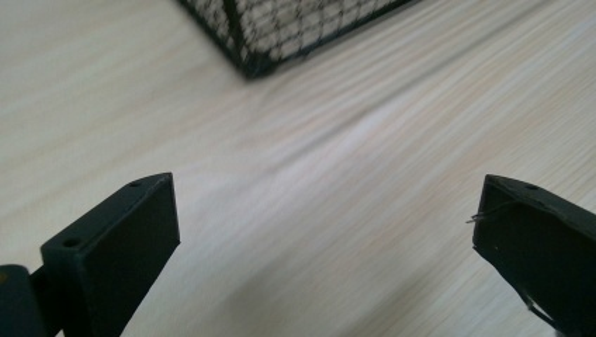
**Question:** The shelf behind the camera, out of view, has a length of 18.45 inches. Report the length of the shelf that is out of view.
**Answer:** 18.45 inches

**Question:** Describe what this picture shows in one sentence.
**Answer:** Two dark gripper fingers reach in from the left and right over a pale wood-grain surface, with the corner of a black mesh basket at the top.

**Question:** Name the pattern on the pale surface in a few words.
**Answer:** Streaky wood grain

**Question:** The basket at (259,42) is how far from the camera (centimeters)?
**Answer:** ~18.8cm.

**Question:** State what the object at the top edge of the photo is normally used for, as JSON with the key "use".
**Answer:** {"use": "holding and storing items"}

